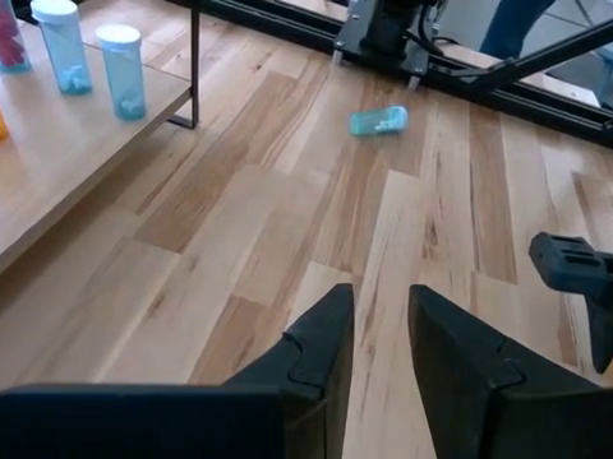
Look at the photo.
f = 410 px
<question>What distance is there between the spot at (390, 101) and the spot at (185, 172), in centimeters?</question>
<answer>Just about 27.2 cm.</answer>
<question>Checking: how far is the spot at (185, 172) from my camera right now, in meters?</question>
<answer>Estimated at 0.363 m.</answer>
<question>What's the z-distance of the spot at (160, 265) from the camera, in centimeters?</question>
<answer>The spot at (160, 265) sits about 29.7 cm away.</answer>
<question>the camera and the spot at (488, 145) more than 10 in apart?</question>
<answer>yes</answer>
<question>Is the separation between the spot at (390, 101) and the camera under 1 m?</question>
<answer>yes</answer>
